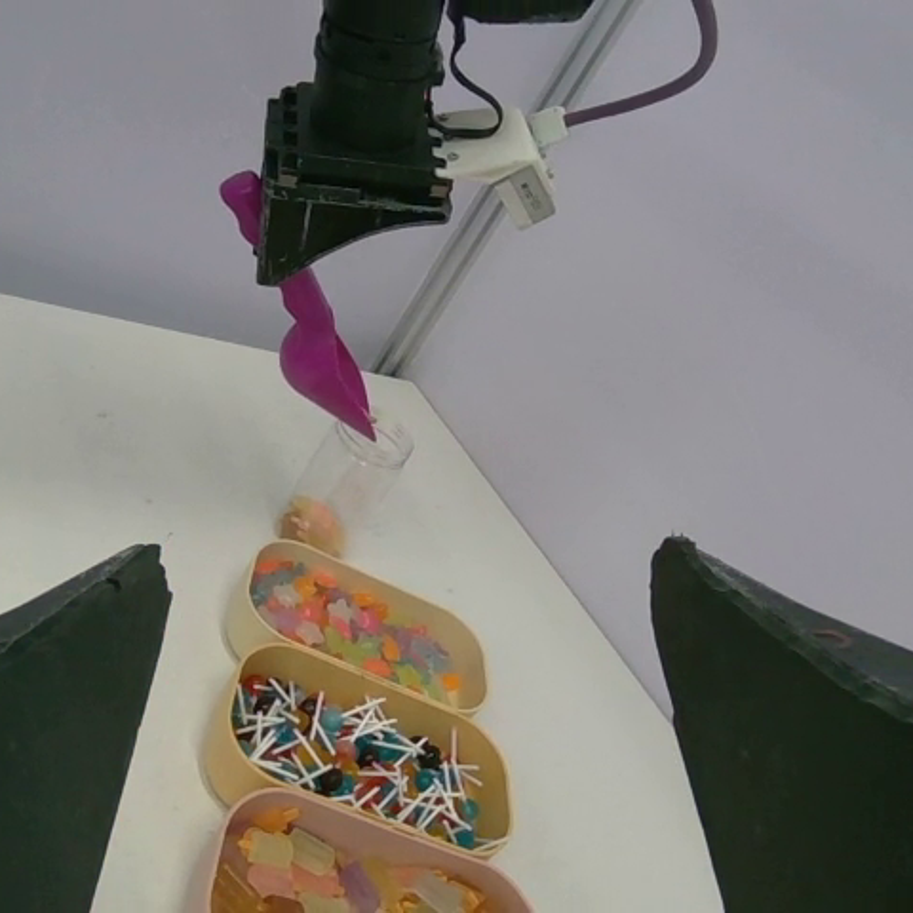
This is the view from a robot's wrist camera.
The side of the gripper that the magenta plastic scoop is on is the left.
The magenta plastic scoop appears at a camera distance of 536 mm.
